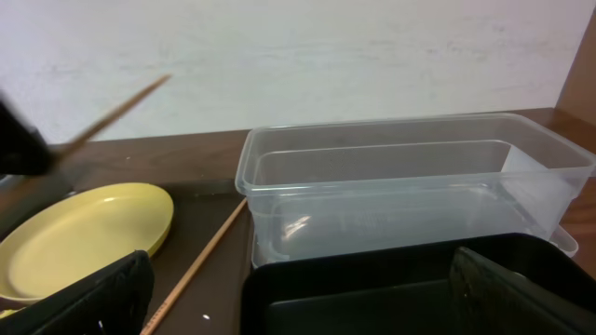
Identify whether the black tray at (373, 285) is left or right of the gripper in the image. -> From what I can see, right.
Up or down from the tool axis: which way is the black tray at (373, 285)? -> You'd move down.
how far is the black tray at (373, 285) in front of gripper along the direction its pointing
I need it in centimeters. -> The black tray at (373, 285): 13.2cm.
